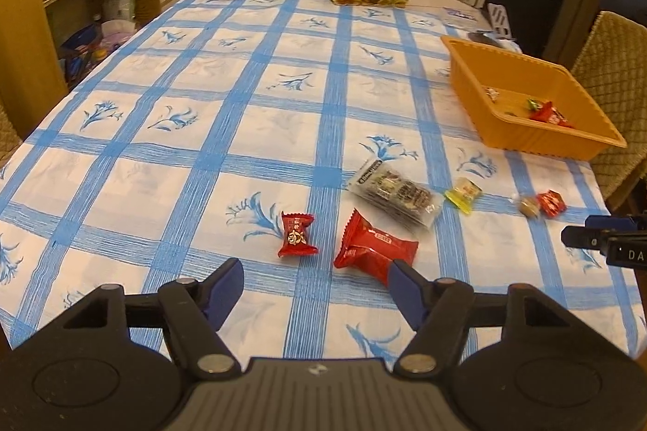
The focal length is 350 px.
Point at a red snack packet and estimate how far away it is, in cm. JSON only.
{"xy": [294, 223], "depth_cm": 28.0}
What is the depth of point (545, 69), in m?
0.497
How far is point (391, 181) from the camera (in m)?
0.320
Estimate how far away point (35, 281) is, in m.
0.223
